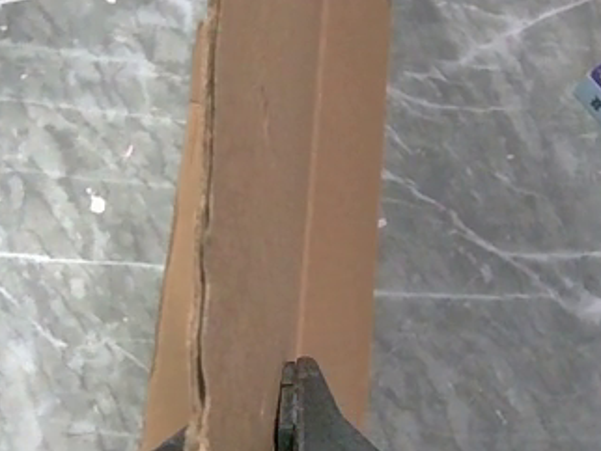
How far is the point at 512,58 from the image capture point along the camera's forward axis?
38.4 centimetres

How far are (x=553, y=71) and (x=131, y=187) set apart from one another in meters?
0.221

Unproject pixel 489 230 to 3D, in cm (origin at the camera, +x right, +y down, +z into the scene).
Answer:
(9.0, 0.2, 35.0)

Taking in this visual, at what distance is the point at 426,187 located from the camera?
0.355 m

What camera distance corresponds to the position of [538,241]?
35.0cm

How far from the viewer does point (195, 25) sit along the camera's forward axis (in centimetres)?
37.6

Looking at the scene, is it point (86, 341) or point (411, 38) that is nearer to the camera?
point (86, 341)

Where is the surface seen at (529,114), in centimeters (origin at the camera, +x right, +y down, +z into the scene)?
(11.5, -5.6, 37.3)

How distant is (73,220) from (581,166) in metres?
0.246

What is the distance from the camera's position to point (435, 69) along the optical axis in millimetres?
377

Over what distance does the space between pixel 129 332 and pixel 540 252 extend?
0.194 meters

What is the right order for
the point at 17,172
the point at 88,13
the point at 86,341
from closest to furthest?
the point at 86,341, the point at 17,172, the point at 88,13

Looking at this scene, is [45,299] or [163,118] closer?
[45,299]

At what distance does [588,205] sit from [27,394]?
0.901 feet

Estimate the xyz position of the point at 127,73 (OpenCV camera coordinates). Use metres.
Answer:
(-0.083, -0.073, 0.362)

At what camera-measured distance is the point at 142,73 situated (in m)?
0.363

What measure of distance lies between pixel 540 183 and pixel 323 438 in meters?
0.287

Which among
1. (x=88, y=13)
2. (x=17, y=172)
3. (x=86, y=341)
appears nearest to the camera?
(x=86, y=341)

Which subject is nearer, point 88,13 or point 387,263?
point 387,263

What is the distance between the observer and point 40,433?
302mm

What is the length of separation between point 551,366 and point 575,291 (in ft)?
0.127

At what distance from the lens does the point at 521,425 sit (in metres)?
0.320

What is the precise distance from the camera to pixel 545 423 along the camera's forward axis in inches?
12.63
